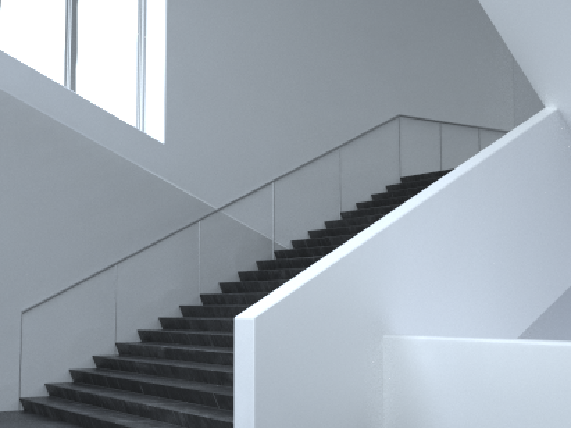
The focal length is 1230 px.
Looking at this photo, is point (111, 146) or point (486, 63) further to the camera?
point (486, 63)

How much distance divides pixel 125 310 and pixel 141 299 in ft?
1.00

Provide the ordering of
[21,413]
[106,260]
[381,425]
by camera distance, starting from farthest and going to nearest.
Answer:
[106,260] > [21,413] > [381,425]

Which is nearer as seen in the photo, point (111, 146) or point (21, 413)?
point (21, 413)

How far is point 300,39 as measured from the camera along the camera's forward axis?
20123 millimetres

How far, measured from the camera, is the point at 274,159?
19574 mm

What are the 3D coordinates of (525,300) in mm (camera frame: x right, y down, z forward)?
(2680, 959, 13907)

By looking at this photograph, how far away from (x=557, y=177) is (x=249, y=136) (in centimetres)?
595

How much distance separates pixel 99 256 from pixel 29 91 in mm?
2495

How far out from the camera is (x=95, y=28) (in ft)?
59.3

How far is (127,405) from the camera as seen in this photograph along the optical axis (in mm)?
13686

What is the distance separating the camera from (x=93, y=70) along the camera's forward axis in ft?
59.1

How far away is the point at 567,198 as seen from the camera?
1488cm

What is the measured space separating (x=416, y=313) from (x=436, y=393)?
1.42 m

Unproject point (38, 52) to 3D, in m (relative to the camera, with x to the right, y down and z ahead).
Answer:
(-3.52, -2.30, 17.36)

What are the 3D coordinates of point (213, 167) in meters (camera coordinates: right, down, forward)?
(-1.10, -0.71, 18.69)

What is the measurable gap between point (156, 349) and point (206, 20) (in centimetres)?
550

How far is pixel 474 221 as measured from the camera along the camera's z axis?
13.1 metres

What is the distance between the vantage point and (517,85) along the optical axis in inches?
943

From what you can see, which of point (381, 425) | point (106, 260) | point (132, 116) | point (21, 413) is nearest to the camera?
point (381, 425)

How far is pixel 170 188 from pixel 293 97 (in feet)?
9.84

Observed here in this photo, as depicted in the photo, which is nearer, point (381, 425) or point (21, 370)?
point (381, 425)

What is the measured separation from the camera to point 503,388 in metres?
10.0
